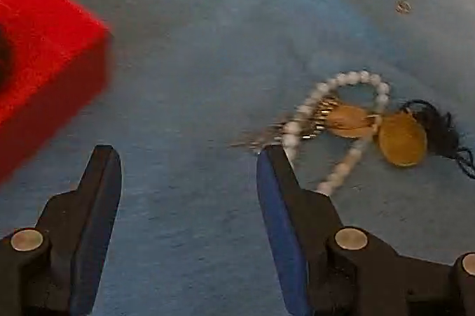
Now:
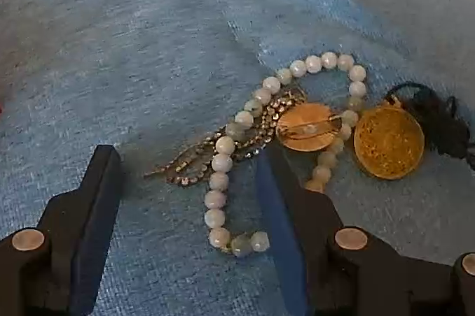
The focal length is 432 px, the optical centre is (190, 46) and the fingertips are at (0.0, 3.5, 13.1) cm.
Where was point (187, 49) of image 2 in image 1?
[259, 54]
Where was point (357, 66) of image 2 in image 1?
[383, 83]
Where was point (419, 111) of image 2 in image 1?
[425, 121]
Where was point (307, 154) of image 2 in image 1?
[346, 141]
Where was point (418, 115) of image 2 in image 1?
[424, 124]
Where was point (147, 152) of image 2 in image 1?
[232, 128]
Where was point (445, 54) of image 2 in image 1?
[446, 83]
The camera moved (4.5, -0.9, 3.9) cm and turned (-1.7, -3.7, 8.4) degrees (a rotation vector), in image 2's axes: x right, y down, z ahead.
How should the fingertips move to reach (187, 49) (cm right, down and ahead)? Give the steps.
Match in image 1: (259, 54)
Lens distortion: small
Corrected for the turn = (259, 54) rotated by (1.7, 3.7, -8.4) degrees = (287, 29)
Parallax in x = 287 - 187 = 100 px
Pixels from centre = 287 - 190 = 97 px
Depth = (focal length * move right - pixels from centre * move ahead) / parallax = (432 * 4.5 - 97 * 3.9) / 100 = (1944 - 378.3) / 100 = 1565.7 / 100 = 15.7 cm
Right of the camera = (x - centre x) * depth / focal length = (187 - 190) * 15.7 / 432 = -0.1 cm
Down from the camera = (y - centre y) * depth / focal length = (49 - 46) * 15.7 / 432 = 0.1 cm
Offset = (right, down, depth) - fingertips = (-0.1, 0.1, 15.7) - (0.0, 3.5, 13.1) = (-0.1, -3.4, 2.6) cm
Between the fingers? no
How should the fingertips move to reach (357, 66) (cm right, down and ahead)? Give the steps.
Match in image 1: (383, 83)
Lens distortion: too large to triangulate
Depth: about 14.0 cm
Right of the camera: about 5.7 cm
Down from the camera: about 0.7 cm
Offset = (right, down, depth) - fingertips = (5.7, 0.7, 14.0) - (0.0, 3.5, 13.1) = (5.7, -2.8, 0.9) cm
Between the fingers? no
